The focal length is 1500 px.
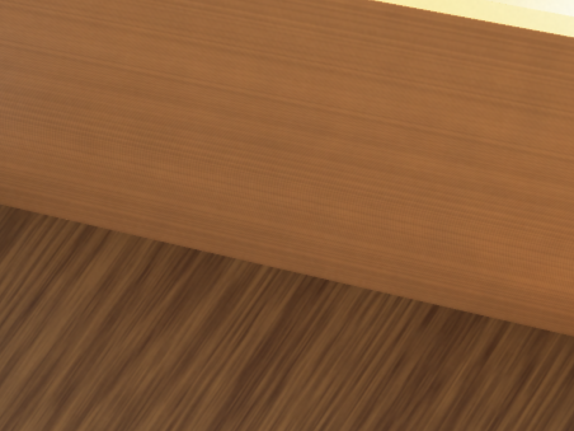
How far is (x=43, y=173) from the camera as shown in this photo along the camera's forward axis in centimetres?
48.7

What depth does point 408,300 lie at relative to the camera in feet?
1.679

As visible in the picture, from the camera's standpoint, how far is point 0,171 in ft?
1.632

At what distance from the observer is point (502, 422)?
1.625 ft

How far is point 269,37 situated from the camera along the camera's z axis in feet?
1.104

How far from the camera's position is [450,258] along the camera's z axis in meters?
0.457

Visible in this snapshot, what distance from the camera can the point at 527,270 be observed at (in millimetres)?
448

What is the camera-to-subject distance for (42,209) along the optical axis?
530 mm

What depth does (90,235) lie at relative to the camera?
53.1cm
